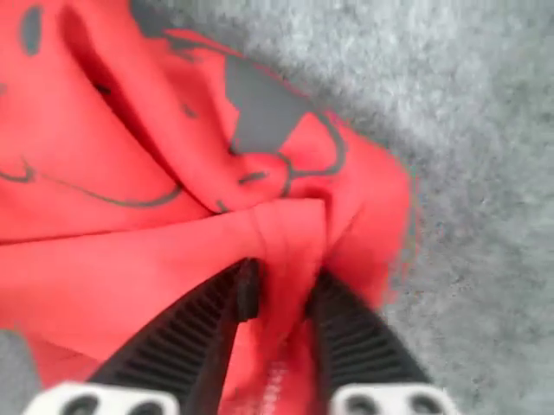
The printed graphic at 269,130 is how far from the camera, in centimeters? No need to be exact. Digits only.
13

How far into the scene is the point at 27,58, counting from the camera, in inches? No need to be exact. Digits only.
5

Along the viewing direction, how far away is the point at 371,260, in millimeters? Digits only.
136

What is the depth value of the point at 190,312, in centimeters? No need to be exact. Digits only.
10

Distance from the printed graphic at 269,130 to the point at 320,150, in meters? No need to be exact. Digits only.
0.02

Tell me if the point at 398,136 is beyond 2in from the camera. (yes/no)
Yes.

